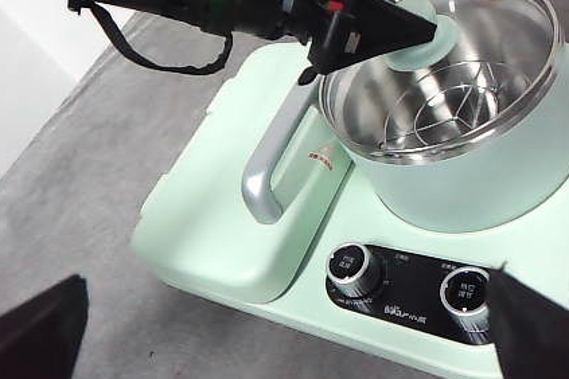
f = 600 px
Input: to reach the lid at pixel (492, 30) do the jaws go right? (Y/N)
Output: Y
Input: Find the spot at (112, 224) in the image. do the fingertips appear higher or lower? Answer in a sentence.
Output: In the image, the fingertips appear lower than the spot at (112, 224).
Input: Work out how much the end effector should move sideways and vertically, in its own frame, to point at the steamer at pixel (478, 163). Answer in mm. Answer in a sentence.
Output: Aligning the claw with the steamer at pixel (478, 163) in the gripper frame takes 111 mm to the right and 64 mm down.
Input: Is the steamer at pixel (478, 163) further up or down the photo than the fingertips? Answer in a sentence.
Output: In the photo, the steamer at pixel (478, 163) appears further up.
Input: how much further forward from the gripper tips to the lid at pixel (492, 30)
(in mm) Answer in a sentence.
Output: The forward offset of the lid at pixel (492, 30) from the gripper's fingertips along the gripper's pointing direction is 296 mm.
